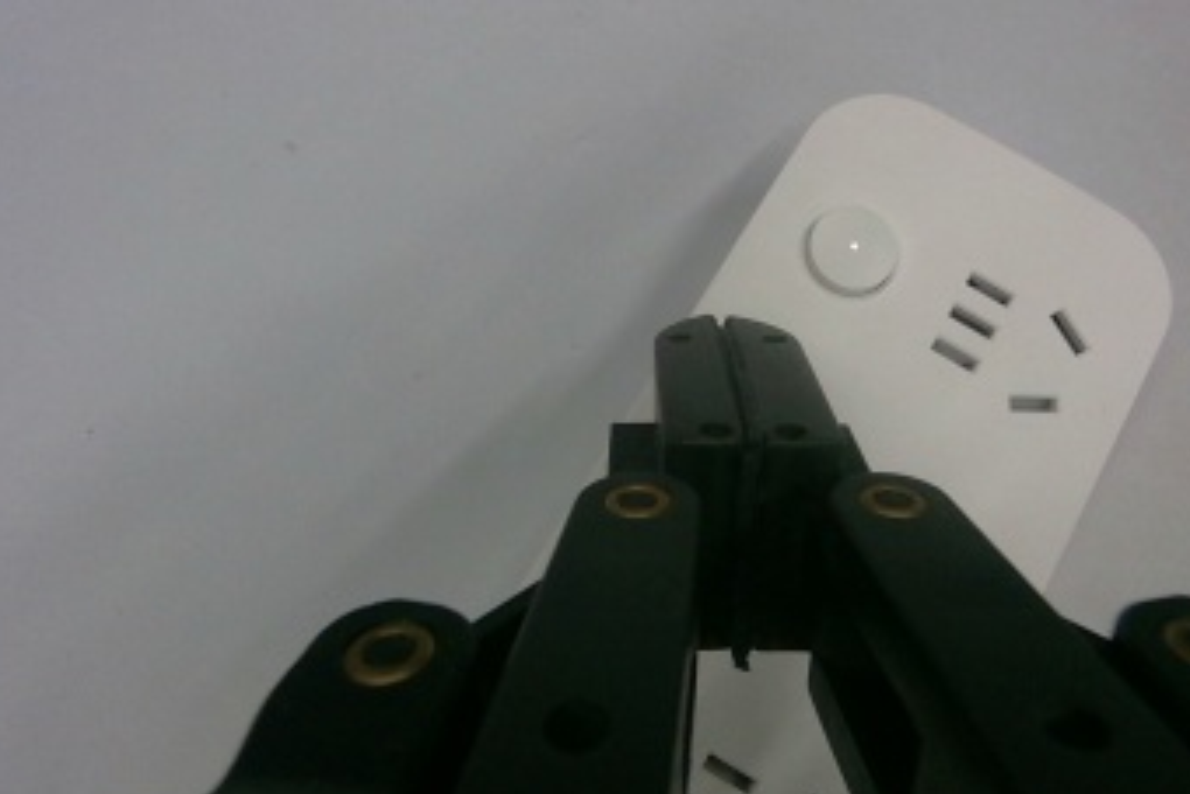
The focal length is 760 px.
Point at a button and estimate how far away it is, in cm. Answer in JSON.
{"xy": [855, 246], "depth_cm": 12.3}
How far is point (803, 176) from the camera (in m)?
0.13
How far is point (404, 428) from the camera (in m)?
0.14
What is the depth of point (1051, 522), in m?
0.12
